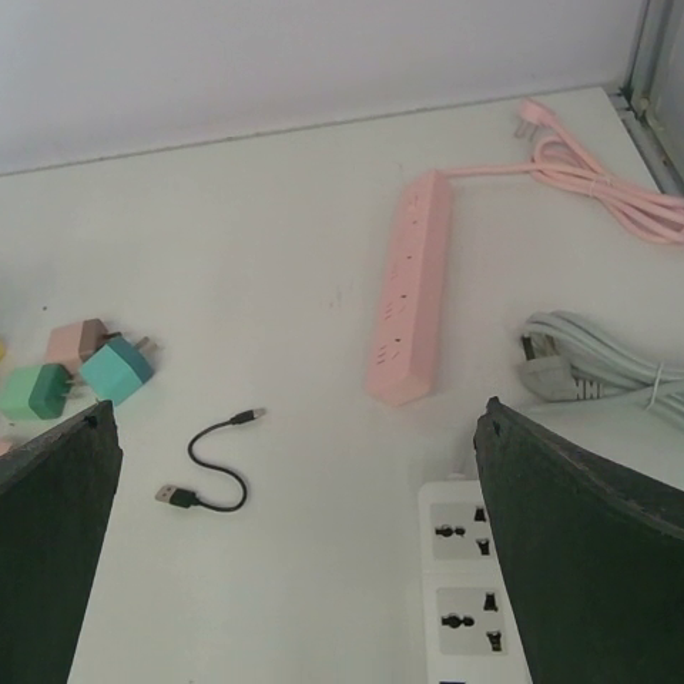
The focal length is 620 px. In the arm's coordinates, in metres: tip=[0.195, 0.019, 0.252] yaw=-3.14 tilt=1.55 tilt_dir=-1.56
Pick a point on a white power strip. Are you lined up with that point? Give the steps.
White power strip: pixel (473, 647)
Where the gripper would land if lowered vertically: (383, 640)
Offset right in the image: about 0.047 m
Offset up in the image: about -0.011 m
Image right, in the arm's axes = (cos(yaw), sin(yaw)) = (cos(-3.14), sin(-3.14)) = (-1.000, -0.002)
Image up, in the arm's axes = (-sin(yaw), cos(yaw)) = (0.002, -1.000)
Move = offset right * image right + offset up * image up = 0.047 * (-1.000, -0.002) + (-0.011) * (0.002, -1.000) = (-0.047, 0.011) m
New position = tip + move = (0.195, 0.019) + (-0.047, 0.011) = (0.148, 0.030) m
Distance to move = sqrt((-0.047)^2 + 0.011^2) = 0.048 m
Lined up (within 0.02 m)? 0.048 >= 0.02, so no
